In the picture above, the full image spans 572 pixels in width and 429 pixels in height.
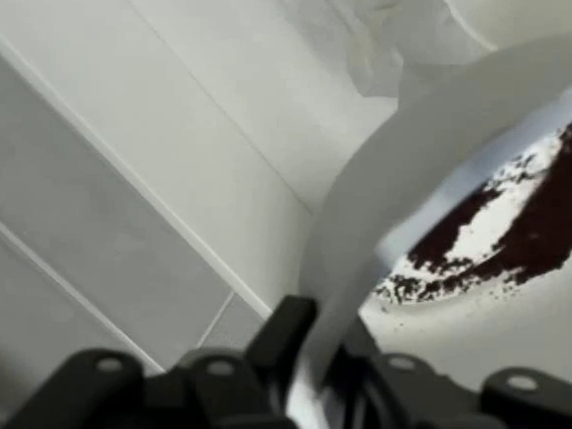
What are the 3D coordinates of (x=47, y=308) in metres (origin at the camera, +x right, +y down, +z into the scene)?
(-0.180, 0.071, 0.527)

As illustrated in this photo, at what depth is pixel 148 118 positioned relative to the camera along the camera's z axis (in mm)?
594

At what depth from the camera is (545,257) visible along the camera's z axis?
230 millimetres

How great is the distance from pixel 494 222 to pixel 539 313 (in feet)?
0.114

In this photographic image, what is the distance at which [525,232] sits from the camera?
0.225 metres

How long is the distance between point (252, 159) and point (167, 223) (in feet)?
0.343

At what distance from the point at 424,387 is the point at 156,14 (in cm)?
50.1

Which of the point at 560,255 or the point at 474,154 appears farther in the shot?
the point at 560,255

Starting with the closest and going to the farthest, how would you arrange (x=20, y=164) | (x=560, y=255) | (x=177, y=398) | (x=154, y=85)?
(x=177, y=398)
(x=560, y=255)
(x=20, y=164)
(x=154, y=85)

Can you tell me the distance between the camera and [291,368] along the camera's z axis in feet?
0.468

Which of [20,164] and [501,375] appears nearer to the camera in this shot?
[501,375]

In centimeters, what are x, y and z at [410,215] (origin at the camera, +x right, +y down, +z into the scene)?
(2.2, 0.0, 13.5)

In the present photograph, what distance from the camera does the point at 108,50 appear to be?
22.65 inches

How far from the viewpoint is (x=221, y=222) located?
0.630 meters

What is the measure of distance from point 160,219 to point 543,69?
47.6cm

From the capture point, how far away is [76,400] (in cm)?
11.2

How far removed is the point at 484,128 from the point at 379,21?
0.329 m

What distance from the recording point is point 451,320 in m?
0.234

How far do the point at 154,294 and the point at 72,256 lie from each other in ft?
0.258

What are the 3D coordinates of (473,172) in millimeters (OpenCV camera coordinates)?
(31, -7, 133)

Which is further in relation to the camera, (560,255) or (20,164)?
(20,164)

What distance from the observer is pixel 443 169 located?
0.136 m

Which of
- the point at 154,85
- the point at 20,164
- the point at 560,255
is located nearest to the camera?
the point at 560,255
